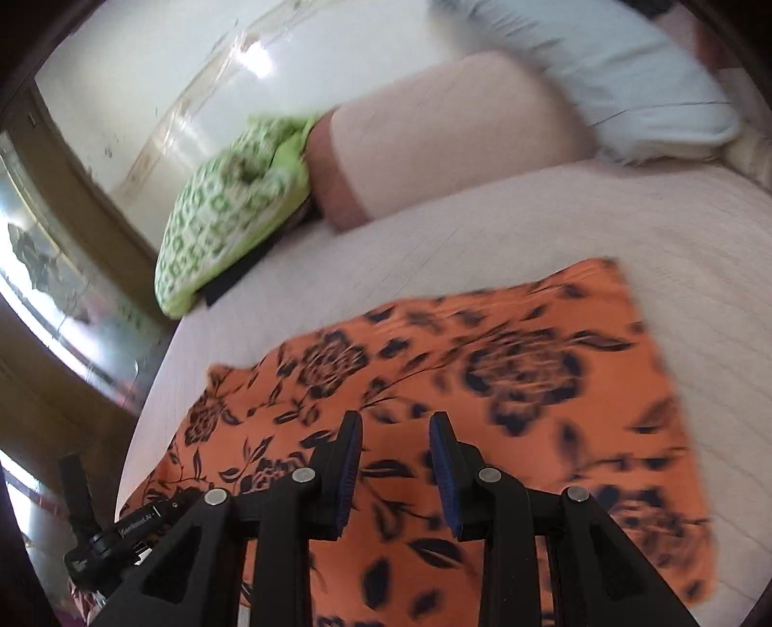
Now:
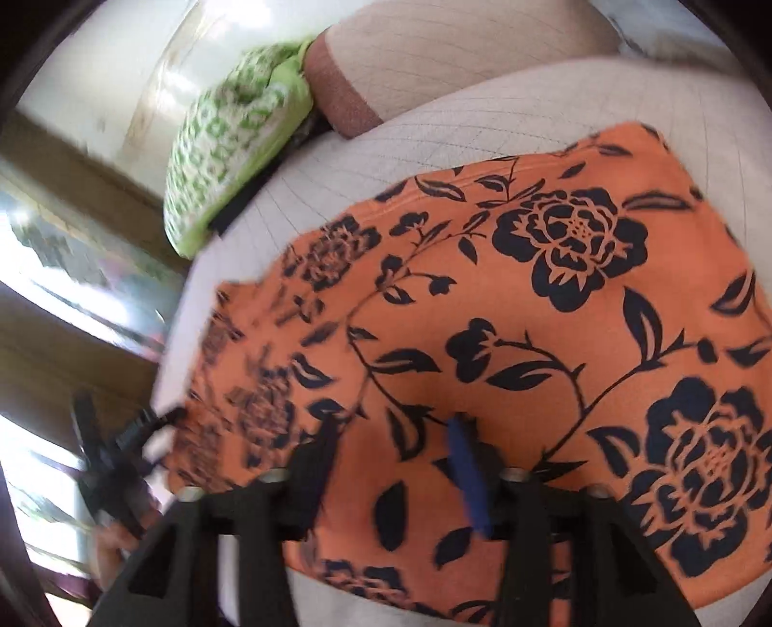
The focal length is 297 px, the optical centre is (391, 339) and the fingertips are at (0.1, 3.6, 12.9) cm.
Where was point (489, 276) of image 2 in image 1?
[457, 406]
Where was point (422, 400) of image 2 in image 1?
[401, 498]
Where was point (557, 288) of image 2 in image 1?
[508, 418]
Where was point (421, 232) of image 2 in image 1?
[405, 360]
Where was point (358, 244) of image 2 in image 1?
[351, 360]
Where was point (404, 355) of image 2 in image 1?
[388, 464]
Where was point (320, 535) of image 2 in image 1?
[316, 596]
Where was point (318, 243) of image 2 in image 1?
[312, 350]
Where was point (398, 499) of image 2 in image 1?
[381, 571]
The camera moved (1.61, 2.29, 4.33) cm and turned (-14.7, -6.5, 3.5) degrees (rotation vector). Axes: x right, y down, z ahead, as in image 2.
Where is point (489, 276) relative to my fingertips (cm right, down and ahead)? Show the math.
Match in image 1: (457, 406)
Lens distortion: too large to triangulate
Depth by eye ≈ 13.5 cm
Right of the camera ≈ 4.7 cm
Down from the camera ≈ -3.0 cm
Offset = (right, down, depth) - fingertips = (4.7, -3.0, 13.5) - (0.1, 3.6, 12.9) = (4.6, -6.6, 0.6) cm
Between the fingers? no
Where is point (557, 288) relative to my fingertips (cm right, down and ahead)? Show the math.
Match in image 1: (508, 418)
Lens distortion: too large to triangulate
Depth by eye ≈ 11.3 cm
Right of the camera ≈ 7.2 cm
Down from the camera ≈ -2.2 cm
Offset = (right, down, depth) - fingertips = (7.2, -2.2, 11.3) - (0.1, 3.6, 12.9) = (7.1, -5.8, -1.6) cm
Between the fingers? no
